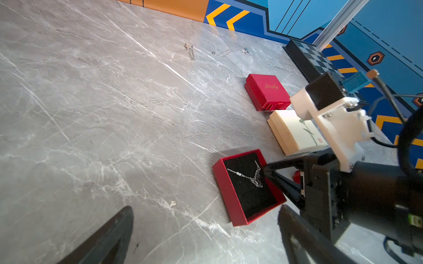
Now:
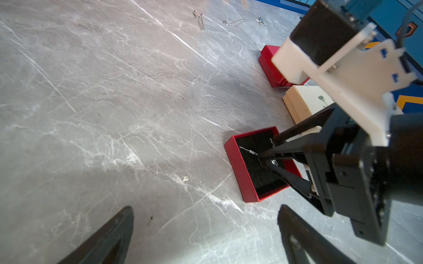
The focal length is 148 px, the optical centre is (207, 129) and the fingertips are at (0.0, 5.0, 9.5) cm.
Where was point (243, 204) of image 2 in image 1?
[230, 227]
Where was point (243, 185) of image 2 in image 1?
[231, 208]
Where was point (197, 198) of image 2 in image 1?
[184, 223]
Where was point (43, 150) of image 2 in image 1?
[34, 179]
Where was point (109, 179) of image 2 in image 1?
[97, 206]
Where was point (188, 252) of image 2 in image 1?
out of view
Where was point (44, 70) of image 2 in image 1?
[42, 101]
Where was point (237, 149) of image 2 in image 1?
[225, 171]
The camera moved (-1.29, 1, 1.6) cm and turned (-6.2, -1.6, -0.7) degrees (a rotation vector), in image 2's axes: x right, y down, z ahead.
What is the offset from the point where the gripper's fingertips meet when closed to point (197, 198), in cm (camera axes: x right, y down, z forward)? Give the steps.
Same point in image 1: (184, 223)
Lens distortion: small
Without the rotation = (184, 223) rotated by (6.2, 1.6, 0.7) degrees = (188, 201)
Parallax in x = 188 − 197 = -9 px, too small to triangulate
Estimated depth ≈ 18.3 cm
Right of the camera ≈ -1.2 cm
Down from the camera ≈ 8.0 cm
From the fingertips = (right, down, depth) − fingertips = (-1.2, 8.0, 18.3) − (0.0, 5.0, 9.5) = (-1.2, 3.0, 8.8) cm
Is that point where the fingertips would close? no
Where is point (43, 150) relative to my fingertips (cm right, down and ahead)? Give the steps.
Same point in image 1: (34, 179)
Lens distortion: small
Without the rotation = (34, 179) rotated by (6.2, 1.6, 0.7) degrees = (48, 159)
Parallax in y = 159 − 150 = 9 px, too small to triangulate
Estimated depth ≈ 15.9 cm
Right of the camera = (x − centre x) × depth ÷ focal length = (43 − 207) × 15.9 ÷ 148 = -17.6 cm
Down from the camera = (y − centre y) × depth ÷ focal length = (150 − 129) × 15.9 ÷ 148 = 2.3 cm
From the fingertips = (right, down, depth) − fingertips = (-17.6, 2.3, 15.9) − (0.0, 5.0, 9.5) = (-17.6, -2.7, 6.4) cm
Is that point where the fingertips would close? no
